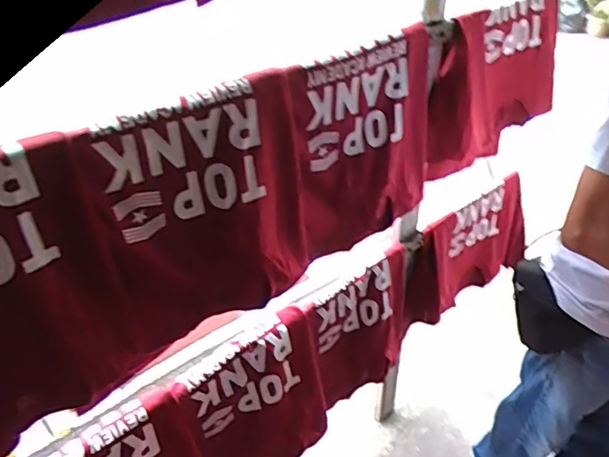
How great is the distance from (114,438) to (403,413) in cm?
106.6

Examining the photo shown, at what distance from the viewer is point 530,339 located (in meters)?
1.02

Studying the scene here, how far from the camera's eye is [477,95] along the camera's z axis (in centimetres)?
115.2

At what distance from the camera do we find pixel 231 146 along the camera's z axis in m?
0.74

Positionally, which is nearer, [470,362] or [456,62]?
[456,62]

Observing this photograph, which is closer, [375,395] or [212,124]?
[212,124]

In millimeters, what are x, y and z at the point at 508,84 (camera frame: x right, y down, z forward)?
(475, -335, 1240)

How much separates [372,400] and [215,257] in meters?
1.09

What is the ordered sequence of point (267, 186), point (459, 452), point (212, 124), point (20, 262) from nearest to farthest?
point (20, 262), point (212, 124), point (267, 186), point (459, 452)

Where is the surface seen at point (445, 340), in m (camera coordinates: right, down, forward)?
(0.448, 0.354, 1.691)

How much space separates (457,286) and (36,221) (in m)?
1.29

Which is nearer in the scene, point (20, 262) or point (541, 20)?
point (20, 262)

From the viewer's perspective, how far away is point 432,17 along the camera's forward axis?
103.7 centimetres

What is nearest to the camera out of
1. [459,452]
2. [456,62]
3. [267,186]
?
[267,186]

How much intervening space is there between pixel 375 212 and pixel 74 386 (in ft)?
2.02

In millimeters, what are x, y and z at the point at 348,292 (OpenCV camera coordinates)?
(97, 143, 1187)

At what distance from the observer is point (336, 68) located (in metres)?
0.86

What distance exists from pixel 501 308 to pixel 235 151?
1227mm

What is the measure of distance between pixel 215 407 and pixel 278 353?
6.15 inches

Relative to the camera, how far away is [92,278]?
0.69 metres

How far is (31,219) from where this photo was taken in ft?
1.98

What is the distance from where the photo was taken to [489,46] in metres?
1.16

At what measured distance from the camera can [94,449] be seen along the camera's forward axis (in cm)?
84.6
